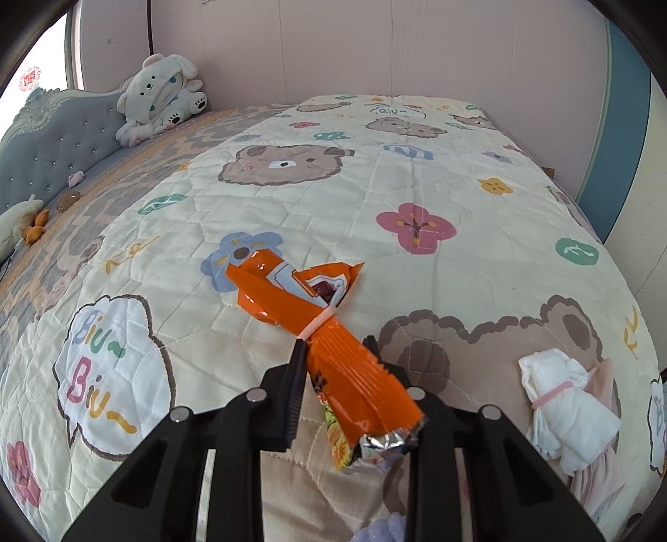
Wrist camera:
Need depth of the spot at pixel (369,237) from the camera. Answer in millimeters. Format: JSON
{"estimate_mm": 239}
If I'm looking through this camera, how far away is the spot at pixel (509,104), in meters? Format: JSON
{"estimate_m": 0.806}
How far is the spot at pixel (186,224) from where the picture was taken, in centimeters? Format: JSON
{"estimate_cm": 27.7}
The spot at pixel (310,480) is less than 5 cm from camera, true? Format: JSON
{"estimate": false}
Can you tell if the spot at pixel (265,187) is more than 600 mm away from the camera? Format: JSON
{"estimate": false}
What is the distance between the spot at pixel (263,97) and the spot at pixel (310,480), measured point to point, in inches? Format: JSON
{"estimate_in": 67.1}
